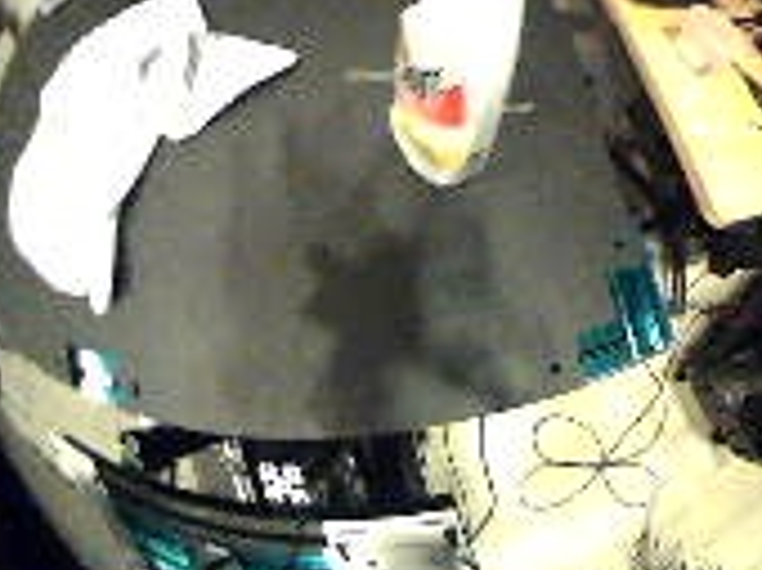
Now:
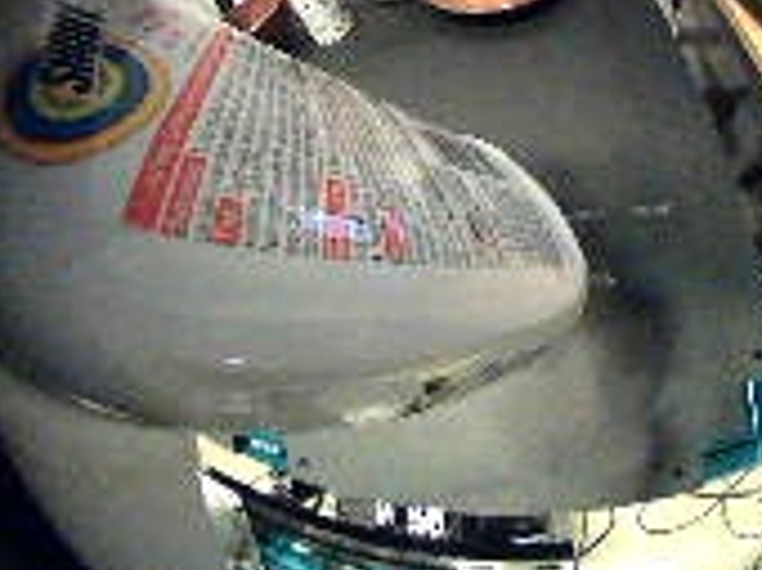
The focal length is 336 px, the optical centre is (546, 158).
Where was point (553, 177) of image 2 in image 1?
hidden
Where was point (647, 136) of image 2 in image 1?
hidden
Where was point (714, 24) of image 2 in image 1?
[585, 11]
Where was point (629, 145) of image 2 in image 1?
hidden
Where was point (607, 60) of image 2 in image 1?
out of view
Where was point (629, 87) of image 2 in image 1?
hidden
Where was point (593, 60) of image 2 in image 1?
out of view
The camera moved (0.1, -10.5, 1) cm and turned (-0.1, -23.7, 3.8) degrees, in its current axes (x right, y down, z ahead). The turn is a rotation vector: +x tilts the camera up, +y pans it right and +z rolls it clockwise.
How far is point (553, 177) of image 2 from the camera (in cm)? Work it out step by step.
Match in image 1: hidden, so can't triangulate
Depth ≈ 35.5 cm
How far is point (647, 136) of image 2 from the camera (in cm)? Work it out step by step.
Match in image 1: hidden, so can't triangulate
Depth ≈ 37.5 cm
